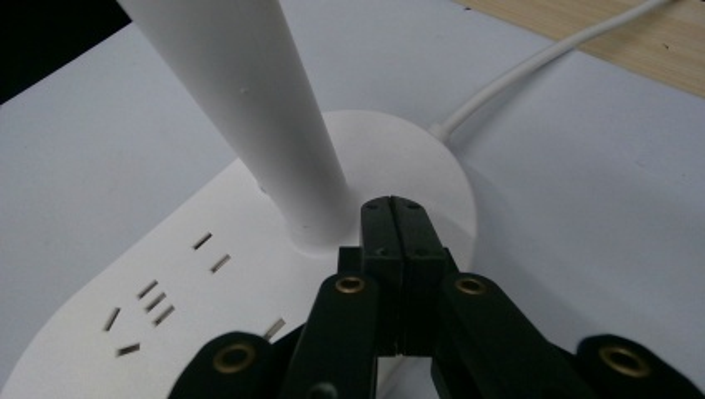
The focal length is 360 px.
Query: From this vantage point, how far off is pixel (669,35)? Use cm. Digits only.
Result: 20.2
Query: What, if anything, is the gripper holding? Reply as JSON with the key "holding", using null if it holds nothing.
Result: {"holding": null}
Query: Is pixel (40,374) in excess of 9 centimeters from the lens? Return a boolean.
Result: True
Query: How far from the camera would you say the point at pixel (250,107) is? Use cm. Digits only.
Result: 6.8
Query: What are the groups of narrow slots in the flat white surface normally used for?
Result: Plugging in electrical devices
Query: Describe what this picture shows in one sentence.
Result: A closed black gripper is in front of a white base with power outlet slots, an upright white post and a white cord, all resting on a pale surface.
